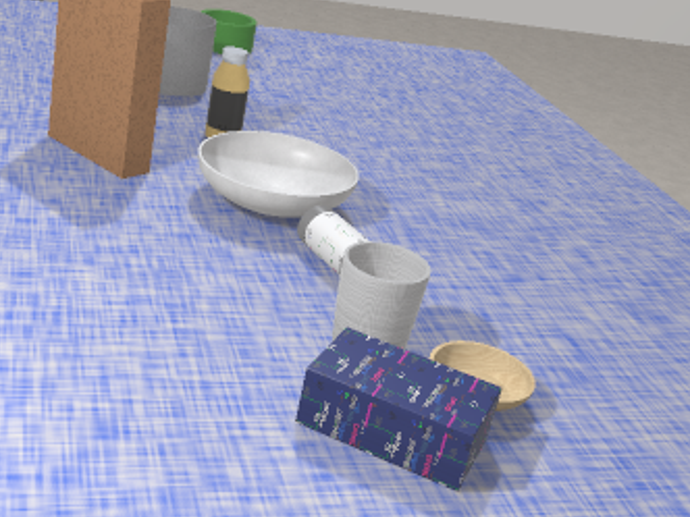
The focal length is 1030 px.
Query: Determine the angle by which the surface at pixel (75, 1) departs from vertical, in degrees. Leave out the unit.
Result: 0
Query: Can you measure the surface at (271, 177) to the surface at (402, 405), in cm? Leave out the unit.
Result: 49.4
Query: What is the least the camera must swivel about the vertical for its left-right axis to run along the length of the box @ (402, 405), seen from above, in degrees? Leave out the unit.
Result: 23
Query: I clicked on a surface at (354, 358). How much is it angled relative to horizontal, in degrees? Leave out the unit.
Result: 0
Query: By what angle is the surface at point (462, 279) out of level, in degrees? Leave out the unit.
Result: 0
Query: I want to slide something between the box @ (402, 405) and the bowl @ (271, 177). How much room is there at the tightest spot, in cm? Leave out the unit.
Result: 24.9
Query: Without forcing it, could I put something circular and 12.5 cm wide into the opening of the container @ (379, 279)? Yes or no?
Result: no
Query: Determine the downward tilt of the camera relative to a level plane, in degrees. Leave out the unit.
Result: 26
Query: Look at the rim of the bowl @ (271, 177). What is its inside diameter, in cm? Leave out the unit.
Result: 17.0
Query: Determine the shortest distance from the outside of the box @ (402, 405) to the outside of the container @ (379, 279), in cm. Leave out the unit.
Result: 3.4
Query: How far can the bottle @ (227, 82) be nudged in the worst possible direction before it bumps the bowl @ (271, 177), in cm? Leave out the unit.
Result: 8.4
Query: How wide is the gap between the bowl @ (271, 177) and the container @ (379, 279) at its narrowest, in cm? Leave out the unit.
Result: 16.0
